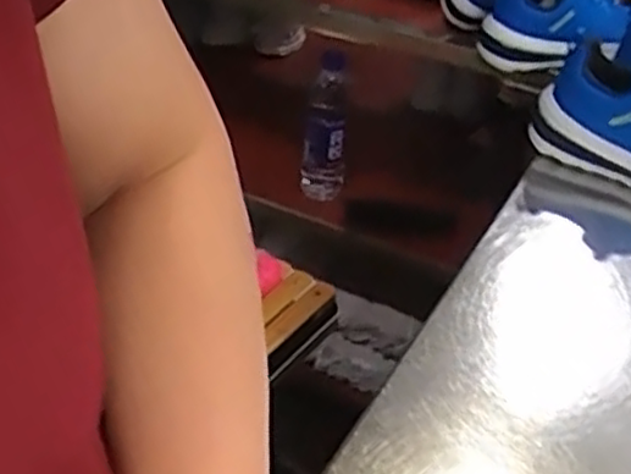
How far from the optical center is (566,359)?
0.734 metres

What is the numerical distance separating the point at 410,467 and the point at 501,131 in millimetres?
1064

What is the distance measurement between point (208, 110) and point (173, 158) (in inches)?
1.22

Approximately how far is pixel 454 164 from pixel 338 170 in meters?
0.234

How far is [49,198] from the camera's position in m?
0.227

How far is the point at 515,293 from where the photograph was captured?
30.66 inches

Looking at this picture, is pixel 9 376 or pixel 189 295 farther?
pixel 189 295

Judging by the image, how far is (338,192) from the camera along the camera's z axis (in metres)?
1.256

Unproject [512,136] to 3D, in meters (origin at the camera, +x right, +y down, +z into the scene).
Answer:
(0.347, -0.178, 1.493)

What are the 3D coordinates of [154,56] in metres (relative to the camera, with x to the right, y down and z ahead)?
(-0.064, -0.071, 0.328)

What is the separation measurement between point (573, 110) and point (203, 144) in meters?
0.548

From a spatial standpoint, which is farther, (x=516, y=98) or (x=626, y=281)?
(x=516, y=98)

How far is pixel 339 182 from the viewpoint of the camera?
4.076ft

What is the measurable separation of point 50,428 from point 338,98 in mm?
958

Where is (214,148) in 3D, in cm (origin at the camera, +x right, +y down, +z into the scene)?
(-4.3, -3.7, 35.2)

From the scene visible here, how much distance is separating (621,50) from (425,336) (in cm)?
40.5

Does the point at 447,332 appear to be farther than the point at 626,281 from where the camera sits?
No

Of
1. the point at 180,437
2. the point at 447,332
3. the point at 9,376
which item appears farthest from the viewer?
the point at 447,332

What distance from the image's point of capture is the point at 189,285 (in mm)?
322

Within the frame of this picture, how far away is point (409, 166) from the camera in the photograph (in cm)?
132.5

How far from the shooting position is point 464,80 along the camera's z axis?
4.856 feet

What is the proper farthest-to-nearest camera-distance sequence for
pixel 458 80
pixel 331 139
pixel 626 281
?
pixel 458 80 > pixel 331 139 > pixel 626 281

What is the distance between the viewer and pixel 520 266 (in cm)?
78.2
